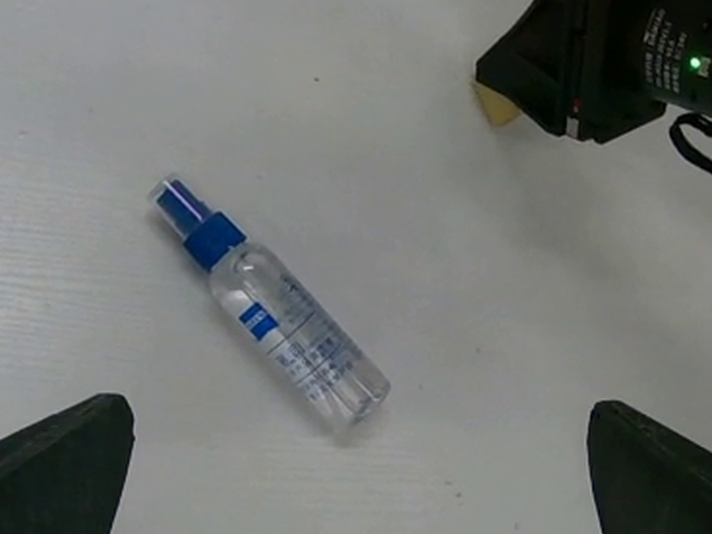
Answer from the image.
1. Hey, is the blue cap at (207,235) within 0.11 m of your fingertips right now? (Y/N)
N
